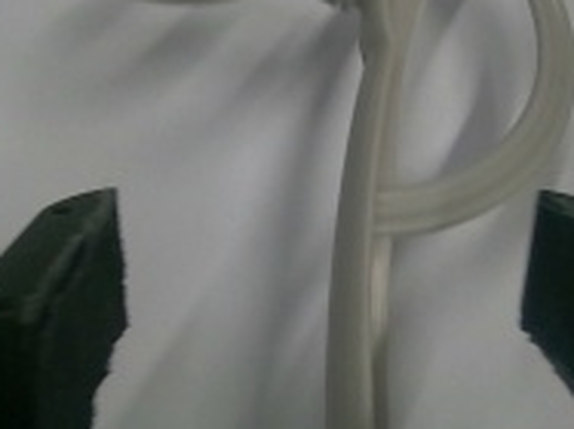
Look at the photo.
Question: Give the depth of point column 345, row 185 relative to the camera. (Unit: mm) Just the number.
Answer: 160

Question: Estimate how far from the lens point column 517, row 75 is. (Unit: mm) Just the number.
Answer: 190

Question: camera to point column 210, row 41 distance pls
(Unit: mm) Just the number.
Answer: 183

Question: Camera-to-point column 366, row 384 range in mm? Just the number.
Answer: 134

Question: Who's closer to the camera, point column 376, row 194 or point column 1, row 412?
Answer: point column 1, row 412

